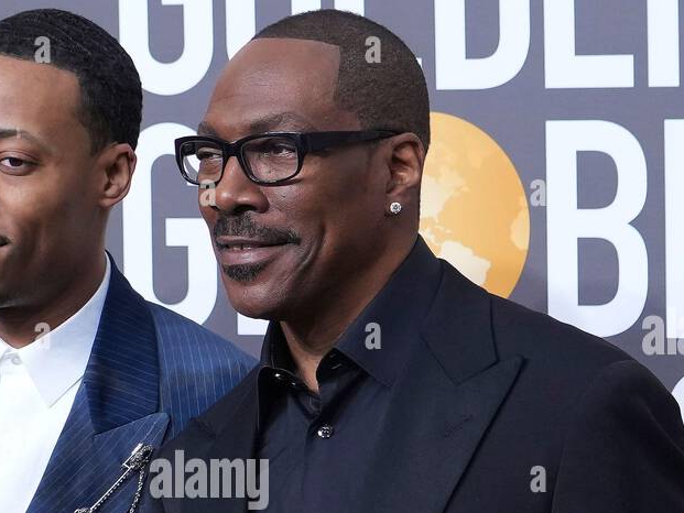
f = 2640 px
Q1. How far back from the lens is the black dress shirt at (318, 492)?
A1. Around 2.02 m.

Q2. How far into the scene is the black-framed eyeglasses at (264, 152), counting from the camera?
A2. Around 2.02 m.

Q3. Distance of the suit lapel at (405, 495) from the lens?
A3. Around 1.97 m.

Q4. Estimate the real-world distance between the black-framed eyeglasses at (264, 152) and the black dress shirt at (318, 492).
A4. Around 0.26 m.

